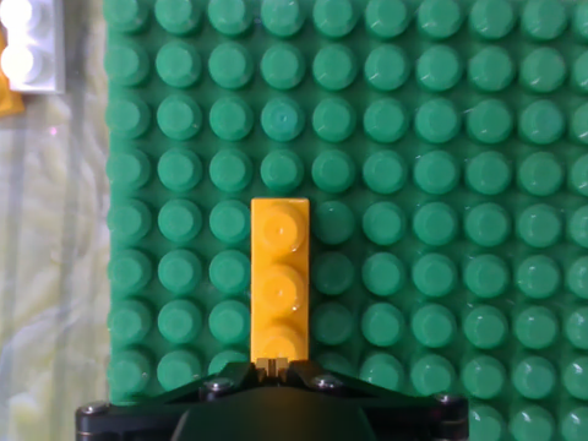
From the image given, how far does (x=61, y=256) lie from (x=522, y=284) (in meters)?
0.311

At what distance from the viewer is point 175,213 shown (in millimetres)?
334

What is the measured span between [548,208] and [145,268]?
0.247 metres

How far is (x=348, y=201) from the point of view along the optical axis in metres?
0.341

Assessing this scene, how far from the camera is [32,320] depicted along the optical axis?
399mm

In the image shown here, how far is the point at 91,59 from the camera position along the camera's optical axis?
1.274 ft

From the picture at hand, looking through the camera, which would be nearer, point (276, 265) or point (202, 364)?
point (276, 265)

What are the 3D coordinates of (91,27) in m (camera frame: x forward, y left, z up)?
(0.387, 0.143, 0.136)

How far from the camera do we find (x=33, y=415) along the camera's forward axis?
402 millimetres

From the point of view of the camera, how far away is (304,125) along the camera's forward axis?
33.5cm

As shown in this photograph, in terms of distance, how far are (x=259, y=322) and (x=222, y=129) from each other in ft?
0.390

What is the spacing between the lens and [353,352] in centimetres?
34.6

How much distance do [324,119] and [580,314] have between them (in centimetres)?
19.6

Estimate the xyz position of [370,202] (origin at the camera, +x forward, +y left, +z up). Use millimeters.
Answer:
(341, -47, 11)

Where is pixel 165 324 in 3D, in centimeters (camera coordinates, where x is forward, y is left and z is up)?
(33.7, 7.8, -6.3)

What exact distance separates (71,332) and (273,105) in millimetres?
222

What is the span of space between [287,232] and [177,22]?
14.7 cm

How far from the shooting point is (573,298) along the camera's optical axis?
346mm

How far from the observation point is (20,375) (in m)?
0.400

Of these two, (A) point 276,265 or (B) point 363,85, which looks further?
(B) point 363,85
